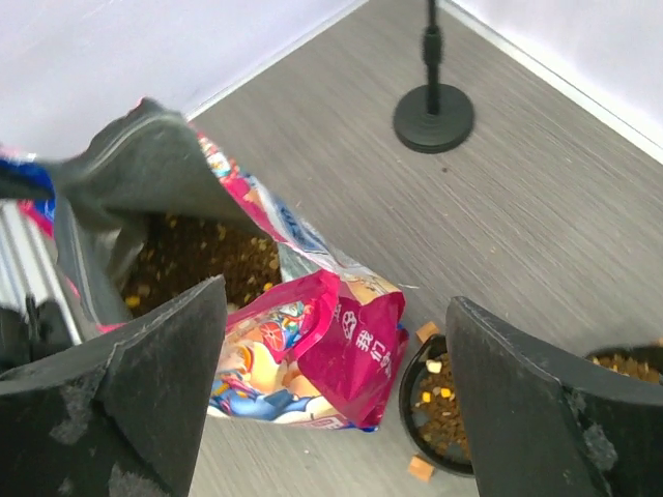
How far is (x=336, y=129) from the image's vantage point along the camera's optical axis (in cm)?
64.5

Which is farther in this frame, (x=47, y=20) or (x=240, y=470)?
(x=47, y=20)

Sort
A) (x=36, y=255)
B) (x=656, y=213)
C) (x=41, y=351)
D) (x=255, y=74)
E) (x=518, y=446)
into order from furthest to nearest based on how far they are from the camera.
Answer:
1. (x=255, y=74)
2. (x=36, y=255)
3. (x=41, y=351)
4. (x=656, y=213)
5. (x=518, y=446)

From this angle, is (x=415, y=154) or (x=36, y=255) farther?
(x=36, y=255)

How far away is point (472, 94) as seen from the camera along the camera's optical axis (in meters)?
0.621

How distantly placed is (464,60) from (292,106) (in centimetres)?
26.2

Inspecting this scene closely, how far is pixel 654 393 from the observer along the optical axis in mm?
64

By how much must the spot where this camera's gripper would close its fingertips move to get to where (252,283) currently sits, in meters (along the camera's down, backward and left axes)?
(0.016, -0.285, 0.076)

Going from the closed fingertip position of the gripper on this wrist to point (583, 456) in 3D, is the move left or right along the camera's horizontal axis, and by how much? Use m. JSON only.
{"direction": "right", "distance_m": 0.038}

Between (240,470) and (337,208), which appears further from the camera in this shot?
(337,208)

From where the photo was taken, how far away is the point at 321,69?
0.698 meters

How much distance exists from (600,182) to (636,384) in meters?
0.545

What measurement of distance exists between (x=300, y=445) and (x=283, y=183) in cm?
33.7

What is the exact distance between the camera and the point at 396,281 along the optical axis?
53.5 centimetres

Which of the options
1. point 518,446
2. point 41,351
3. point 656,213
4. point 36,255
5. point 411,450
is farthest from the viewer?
point 36,255

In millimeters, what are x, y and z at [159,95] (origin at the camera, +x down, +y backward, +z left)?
(-248, -729, 280)

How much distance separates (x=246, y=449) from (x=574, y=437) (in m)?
0.486

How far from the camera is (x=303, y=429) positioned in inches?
19.28

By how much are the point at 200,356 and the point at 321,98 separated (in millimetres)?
601

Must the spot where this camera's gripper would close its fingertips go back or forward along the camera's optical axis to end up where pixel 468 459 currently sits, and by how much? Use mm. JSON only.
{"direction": "forward", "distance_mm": 270}

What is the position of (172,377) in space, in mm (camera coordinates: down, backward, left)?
(32, -110, 39)

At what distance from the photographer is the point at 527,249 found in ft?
1.698

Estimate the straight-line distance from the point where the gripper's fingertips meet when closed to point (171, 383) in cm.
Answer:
5.8

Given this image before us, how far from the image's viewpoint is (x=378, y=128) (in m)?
0.631

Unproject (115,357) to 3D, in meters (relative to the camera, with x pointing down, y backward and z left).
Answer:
(0.021, -0.088, 0.042)

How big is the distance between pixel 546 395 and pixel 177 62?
0.758 meters

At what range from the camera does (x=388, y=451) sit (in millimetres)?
462
